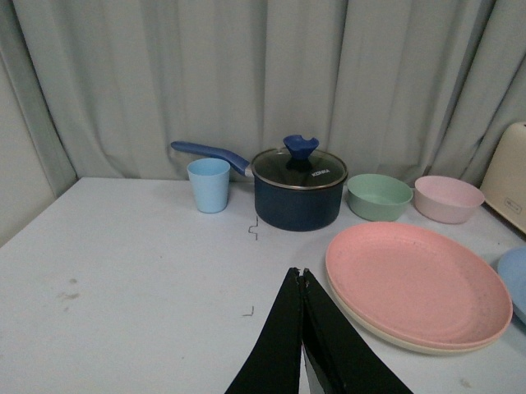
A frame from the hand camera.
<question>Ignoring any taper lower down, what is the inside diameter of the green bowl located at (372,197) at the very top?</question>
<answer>108 millimeters</answer>
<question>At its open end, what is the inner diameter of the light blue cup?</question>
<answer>66 millimeters</answer>
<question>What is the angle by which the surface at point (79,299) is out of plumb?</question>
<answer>90°</answer>
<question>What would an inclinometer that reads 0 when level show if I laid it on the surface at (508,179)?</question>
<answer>89°</answer>
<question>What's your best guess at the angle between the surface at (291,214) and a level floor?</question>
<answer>83°</answer>
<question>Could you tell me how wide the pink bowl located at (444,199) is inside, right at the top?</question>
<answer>116 millimeters</answer>
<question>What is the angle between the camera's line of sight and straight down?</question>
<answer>60°</answer>
